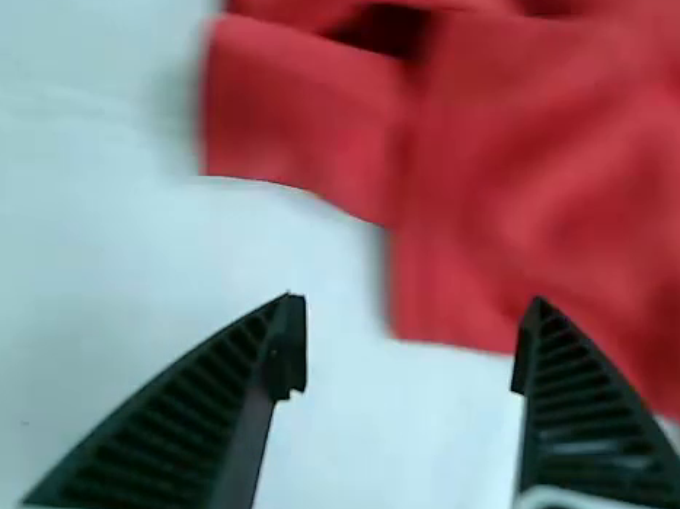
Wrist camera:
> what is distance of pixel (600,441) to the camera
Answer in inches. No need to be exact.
About 4 inches.
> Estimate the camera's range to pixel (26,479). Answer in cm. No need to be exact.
Its depth is about 25 centimetres.
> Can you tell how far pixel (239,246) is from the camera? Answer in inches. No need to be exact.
Roughly 9 inches.
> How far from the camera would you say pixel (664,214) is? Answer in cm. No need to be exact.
Maybe 20 centimetres.
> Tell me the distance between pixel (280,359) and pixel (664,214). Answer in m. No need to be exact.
It comes to 0.14 metres.
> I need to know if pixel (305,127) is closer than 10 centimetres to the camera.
Nope
